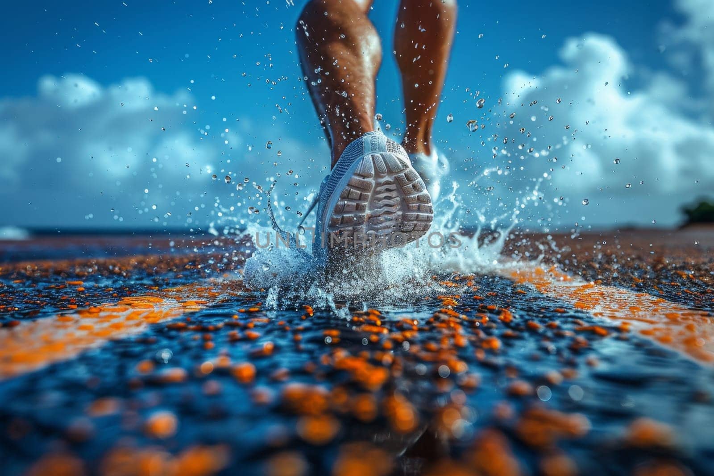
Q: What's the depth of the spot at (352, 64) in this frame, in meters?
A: 0.545 meters
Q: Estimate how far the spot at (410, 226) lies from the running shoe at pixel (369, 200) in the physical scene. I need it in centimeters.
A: 6.2 centimeters
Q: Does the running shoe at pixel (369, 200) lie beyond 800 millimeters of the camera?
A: No
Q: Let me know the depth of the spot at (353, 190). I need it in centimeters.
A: 47.4 centimeters
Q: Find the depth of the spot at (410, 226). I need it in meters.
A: 0.527 meters
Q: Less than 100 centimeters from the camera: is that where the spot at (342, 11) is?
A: Yes
